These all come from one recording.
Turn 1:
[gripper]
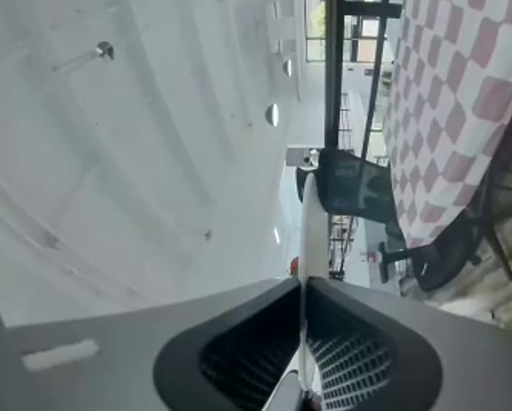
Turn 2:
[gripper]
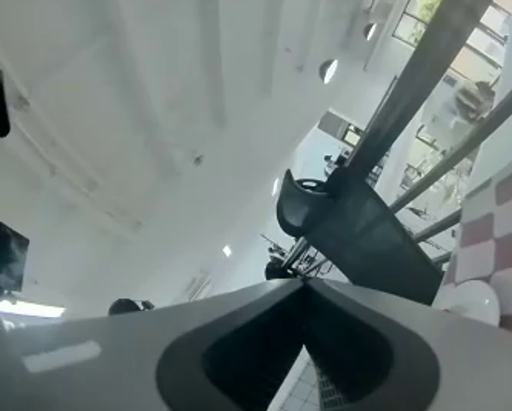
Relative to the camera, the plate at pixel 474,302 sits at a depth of 27.7 centimetres.
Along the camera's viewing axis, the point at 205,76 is 353.6 centimetres out.
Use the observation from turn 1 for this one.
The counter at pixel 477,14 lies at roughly 22.4 centimetres from the camera.
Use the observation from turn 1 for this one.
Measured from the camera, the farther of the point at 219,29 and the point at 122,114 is the point at 219,29.
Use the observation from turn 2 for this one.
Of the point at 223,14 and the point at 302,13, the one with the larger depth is the point at 302,13.
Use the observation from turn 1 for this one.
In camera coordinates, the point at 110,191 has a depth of 305.5 centimetres.
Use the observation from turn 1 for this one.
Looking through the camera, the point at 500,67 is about 21.7 centimetres away.
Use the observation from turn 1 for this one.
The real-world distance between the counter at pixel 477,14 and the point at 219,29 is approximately 522.5 centimetres.
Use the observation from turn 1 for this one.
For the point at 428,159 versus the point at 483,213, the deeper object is the point at 483,213.
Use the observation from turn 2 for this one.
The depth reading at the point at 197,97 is 368.3 centimetres.
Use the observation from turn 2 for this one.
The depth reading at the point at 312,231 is 94.2 centimetres.
